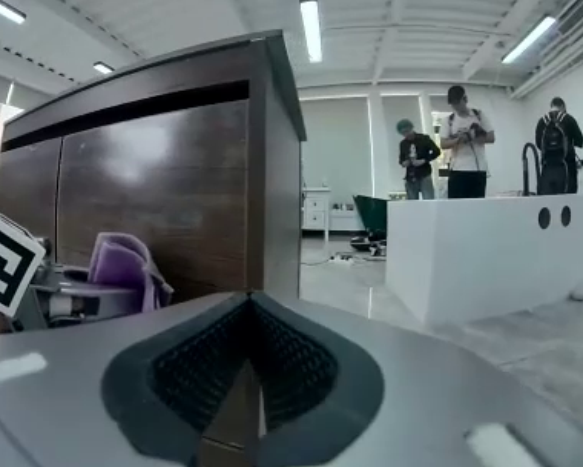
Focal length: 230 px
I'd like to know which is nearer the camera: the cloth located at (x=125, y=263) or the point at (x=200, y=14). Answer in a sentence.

The cloth located at (x=125, y=263) is closer.

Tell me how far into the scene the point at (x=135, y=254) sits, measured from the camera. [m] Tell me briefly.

Somewhere near 0.217 metres.

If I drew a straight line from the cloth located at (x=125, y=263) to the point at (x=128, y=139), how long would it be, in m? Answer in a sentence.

That's roughly 0.172 metres.

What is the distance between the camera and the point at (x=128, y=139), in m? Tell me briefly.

Approximately 0.250 metres.

